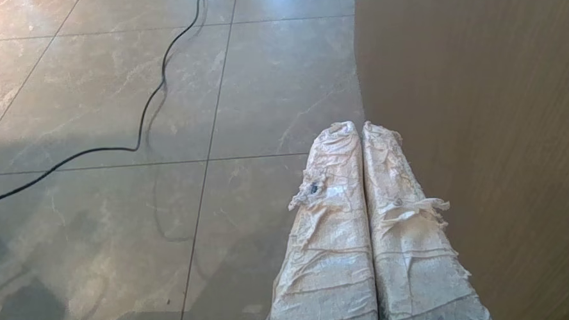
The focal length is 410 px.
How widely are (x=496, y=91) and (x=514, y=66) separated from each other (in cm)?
3.2

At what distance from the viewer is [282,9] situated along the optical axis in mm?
1470

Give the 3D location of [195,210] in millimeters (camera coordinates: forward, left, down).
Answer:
(940, 197, 112)

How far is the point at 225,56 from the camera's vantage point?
1.31 m

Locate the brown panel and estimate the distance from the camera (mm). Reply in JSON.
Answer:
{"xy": [552, 121], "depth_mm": 220}

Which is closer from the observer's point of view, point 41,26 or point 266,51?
point 266,51

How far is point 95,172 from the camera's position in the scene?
41.19 inches

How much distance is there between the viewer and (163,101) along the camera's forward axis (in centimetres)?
119.9

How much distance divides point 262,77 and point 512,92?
1002mm

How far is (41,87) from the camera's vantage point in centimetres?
129.5

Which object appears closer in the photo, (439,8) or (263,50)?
(439,8)

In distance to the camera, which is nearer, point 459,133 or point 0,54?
point 459,133

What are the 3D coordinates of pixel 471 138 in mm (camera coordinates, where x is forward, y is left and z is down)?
(339, -158, -19)

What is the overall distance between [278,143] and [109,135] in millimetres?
451

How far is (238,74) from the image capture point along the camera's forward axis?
1.25 m

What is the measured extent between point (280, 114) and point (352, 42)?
381 millimetres

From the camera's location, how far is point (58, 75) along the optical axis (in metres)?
1.33

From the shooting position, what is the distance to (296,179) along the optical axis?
0.96 metres
